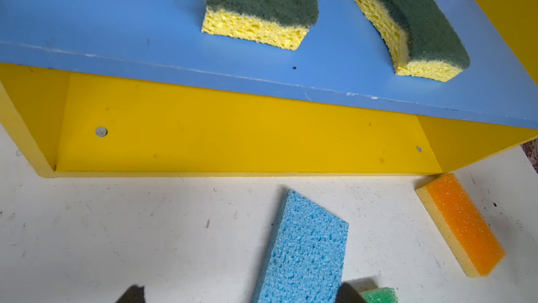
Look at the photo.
Relative to the gripper, the blue sponge located at (x=298, y=284) is on the right.
Relative to the gripper, the orange sponge located at (x=466, y=231) is on the right.
Relative to the gripper, the blue board located at (x=98, y=3) is on the left.
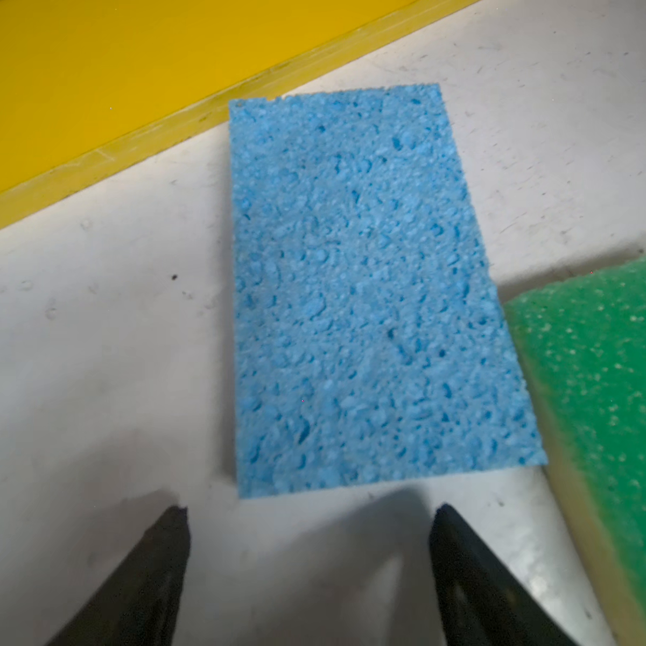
Relative to the gripper, the blue sponge located at (x=381, y=388) is on the right.
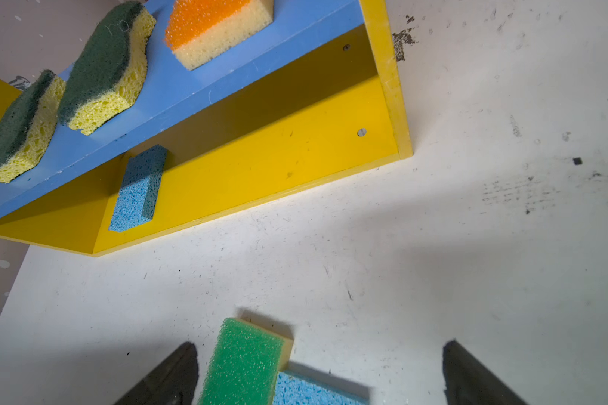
Relative to the gripper, the orange sponge located at (x=215, y=18) is on the left.
